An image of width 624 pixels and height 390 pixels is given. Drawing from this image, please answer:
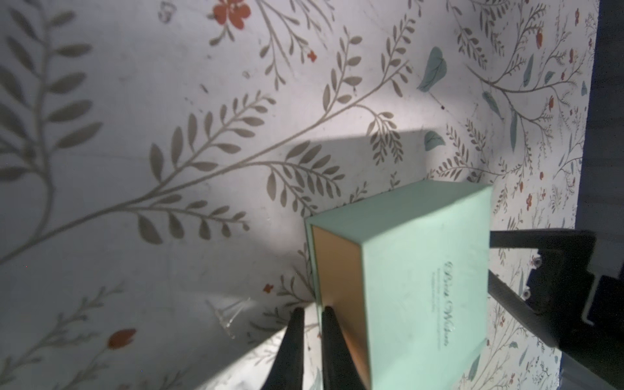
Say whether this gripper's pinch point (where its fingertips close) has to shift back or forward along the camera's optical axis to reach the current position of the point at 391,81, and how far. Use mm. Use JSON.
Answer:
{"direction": "forward", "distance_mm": 19}

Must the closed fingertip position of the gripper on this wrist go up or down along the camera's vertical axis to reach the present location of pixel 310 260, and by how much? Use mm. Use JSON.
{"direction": "up", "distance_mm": 22}

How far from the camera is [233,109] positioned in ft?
0.252

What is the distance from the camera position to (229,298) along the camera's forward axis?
0.274 ft

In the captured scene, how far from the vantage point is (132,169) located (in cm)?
6.5

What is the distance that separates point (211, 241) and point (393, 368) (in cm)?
8.0

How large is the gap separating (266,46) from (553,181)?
14.71 inches

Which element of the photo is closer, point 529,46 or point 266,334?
point 266,334

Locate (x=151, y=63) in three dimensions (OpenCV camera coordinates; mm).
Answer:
(-47, -36, 64)

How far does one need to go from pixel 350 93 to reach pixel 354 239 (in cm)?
6.5

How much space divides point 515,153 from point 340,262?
22.8 centimetres

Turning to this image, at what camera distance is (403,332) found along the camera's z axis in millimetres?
83

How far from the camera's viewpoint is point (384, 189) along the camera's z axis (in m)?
0.121

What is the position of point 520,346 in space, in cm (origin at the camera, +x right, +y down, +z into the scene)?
(26.4, 17.9, 27.5)

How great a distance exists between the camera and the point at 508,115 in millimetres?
189

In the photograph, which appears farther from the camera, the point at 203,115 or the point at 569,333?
the point at 569,333

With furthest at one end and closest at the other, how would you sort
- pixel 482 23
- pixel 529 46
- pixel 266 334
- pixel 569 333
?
pixel 529 46 → pixel 482 23 → pixel 569 333 → pixel 266 334

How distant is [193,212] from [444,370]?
12.7 cm

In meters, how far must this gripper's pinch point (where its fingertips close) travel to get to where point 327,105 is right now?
0.087

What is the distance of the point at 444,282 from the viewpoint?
0.310 ft

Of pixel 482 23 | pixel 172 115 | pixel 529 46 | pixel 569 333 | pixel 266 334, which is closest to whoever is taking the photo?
pixel 172 115

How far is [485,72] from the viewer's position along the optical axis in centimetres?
16.2

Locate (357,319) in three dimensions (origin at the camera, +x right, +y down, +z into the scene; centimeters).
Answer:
(1.6, 4.2, 7.8)

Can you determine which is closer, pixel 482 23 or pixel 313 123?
pixel 313 123

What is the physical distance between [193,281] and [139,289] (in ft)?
0.049

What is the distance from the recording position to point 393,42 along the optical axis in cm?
11.2

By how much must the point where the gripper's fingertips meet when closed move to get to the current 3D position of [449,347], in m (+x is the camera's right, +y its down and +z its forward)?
(0.064, 0.016, 0.007)
